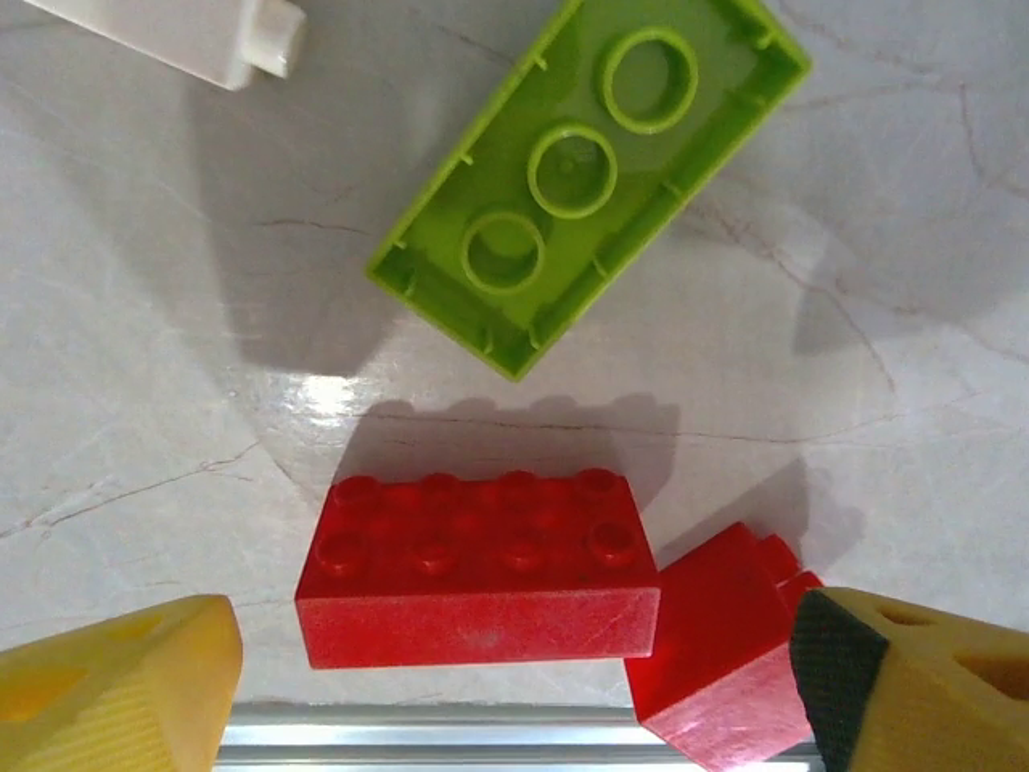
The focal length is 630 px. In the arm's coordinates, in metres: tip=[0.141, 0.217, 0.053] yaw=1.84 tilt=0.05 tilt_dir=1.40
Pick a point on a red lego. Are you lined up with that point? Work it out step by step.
Red lego: at (520, 566)
Spot straight below the gripper: (511, 536)
Gap right in the picture ≈ 0.001 m
Gap up in the picture ≈ -0.003 m
Picture right, in the arm's axes = (cos(yaw), sin(yaw)) = (cos(1.84), sin(1.84)) = (-0.266, 0.964)
Picture up, in the arm's axes = (-sin(yaw), cos(yaw)) = (-0.964, -0.266)
Move = gap right × picture right + gap up × picture up = 0.001 × (-0.266, 0.964) + (-0.003) × (-0.964, -0.266) = (0.003, 0.002) m
New position = tip + move = (0.141, 0.217) + (0.003, 0.002) = (0.144, 0.219) m
Length of the move = √(0.003² + 0.002²) = 0.004 m
Lined up (within 0.02 m)? 0.004 < 0.02, so yes
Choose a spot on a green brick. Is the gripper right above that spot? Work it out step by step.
Green brick: at (634, 97)
Spot straight below the gripper: (511, 536)
Gap right in the picture ≈ 0.019 m
Gap up in the picture ≈ 0.069 m
Picture right, in the arm's axes = (cos(yaw), sin(yaw)) = (cos(1.84), sin(1.84)) = (-0.266, 0.964)
Picture up, in the arm's axes = (-sin(yaw), cos(yaw)) = (-0.964, -0.266)
Move = gap right × picture right + gap up × picture up = 0.019 × (-0.266, 0.964) + 0.069 × (-0.964, -0.266) = (-0.072, 0.000) m
New position = tip + move = (0.141, 0.217) + (-0.072, 0.000) = (0.069, 0.217) m
Length of the move = √((-0.072)² + 0.000²) = 0.072 m
Lined up (within 0.02 m)? 0.072 ≥ 0.02, so no
